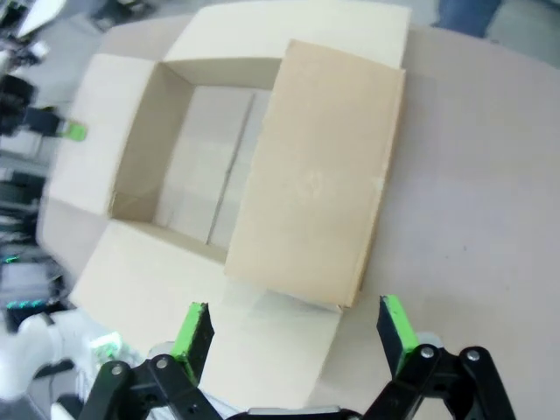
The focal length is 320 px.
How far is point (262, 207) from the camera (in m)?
0.285
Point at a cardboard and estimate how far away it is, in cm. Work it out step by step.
Location: (300, 244)
Endpoints: (253, 156), (383, 191)
Apparent size = sqrt((383 - 253)^2 + (191 - 156)^2) = 135 px
Real size: about 12.4 cm
Distance = focal length * real size / apparent size = 320 * 12.4 / 135 = 29.4 cm
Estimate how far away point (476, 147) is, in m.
0.343
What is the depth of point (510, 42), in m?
0.955
